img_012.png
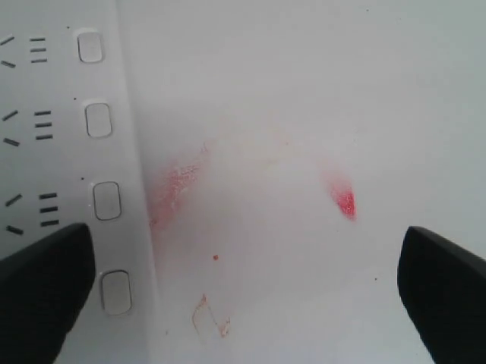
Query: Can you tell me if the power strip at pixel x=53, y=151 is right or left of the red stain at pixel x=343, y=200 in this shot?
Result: left
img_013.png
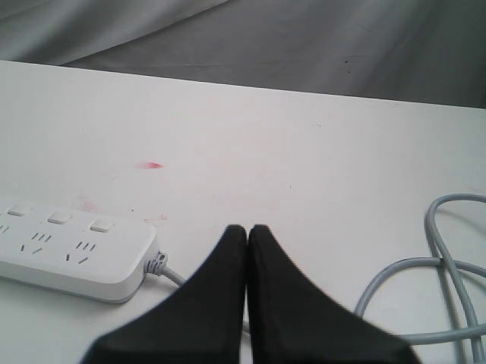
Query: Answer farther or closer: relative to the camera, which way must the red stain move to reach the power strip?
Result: closer
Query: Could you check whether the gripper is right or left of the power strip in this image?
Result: right
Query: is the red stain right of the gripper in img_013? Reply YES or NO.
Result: NO
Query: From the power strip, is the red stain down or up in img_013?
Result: up
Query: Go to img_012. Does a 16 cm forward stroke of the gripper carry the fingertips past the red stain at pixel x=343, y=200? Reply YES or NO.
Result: YES
